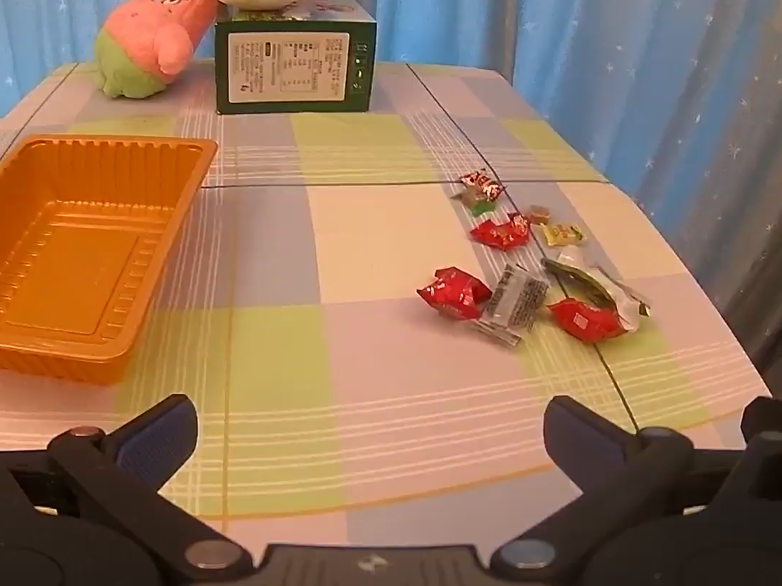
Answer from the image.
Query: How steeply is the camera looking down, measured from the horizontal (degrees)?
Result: Approx. 43 deg
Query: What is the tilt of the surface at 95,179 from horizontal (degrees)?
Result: Approx. 76 deg
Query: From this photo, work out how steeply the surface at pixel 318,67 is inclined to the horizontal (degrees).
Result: Approx. 86 deg
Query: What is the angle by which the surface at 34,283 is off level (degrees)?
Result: Approx. 1 deg
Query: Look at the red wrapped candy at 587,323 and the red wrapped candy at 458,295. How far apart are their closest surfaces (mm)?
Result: Approx. 52 millimeters
